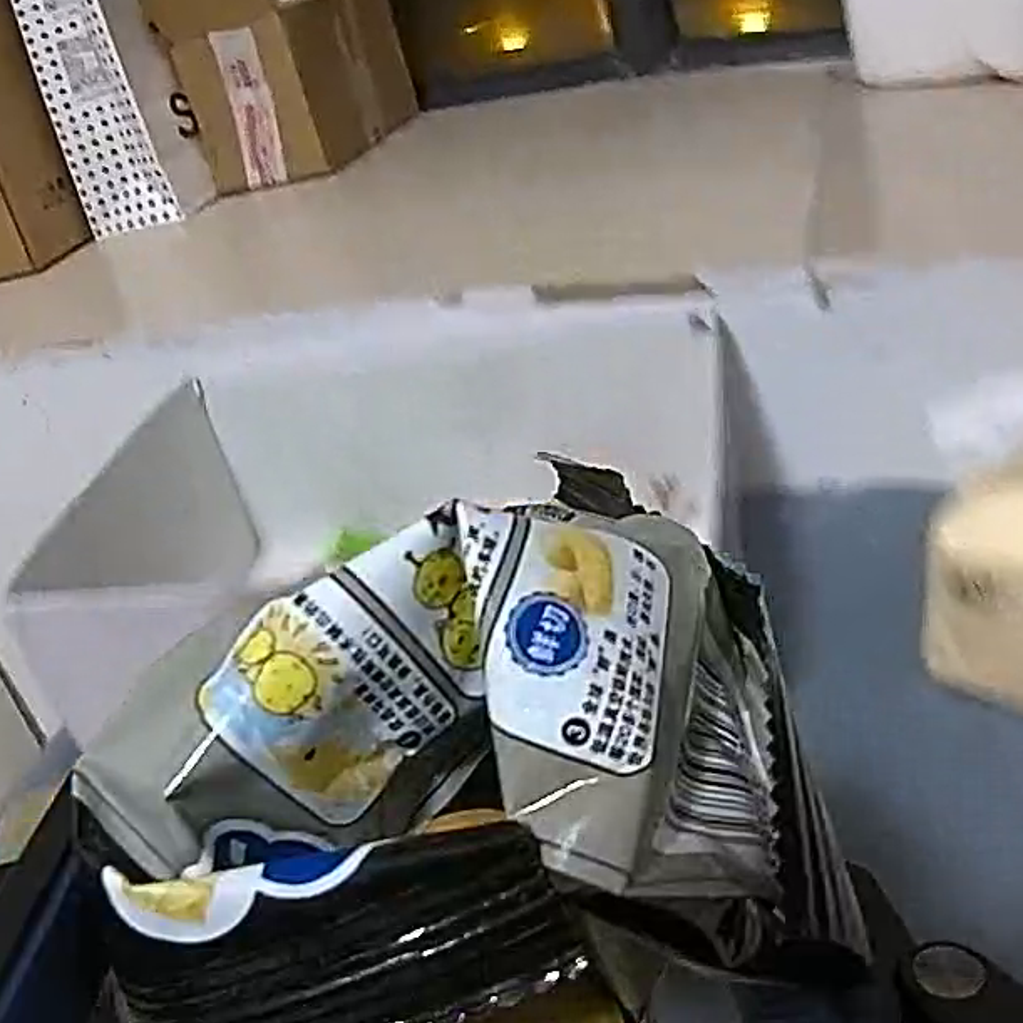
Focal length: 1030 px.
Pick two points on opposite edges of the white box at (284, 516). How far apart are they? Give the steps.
Actual span: about 34.4 cm
Endpoints: (9, 600), (722, 384)
Span in the image = sqrt((722 - 9)^2 + (600 - 384)^2) = 745 px
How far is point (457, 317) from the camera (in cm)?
52.6
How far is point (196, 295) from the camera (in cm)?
66.6
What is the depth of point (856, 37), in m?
0.682
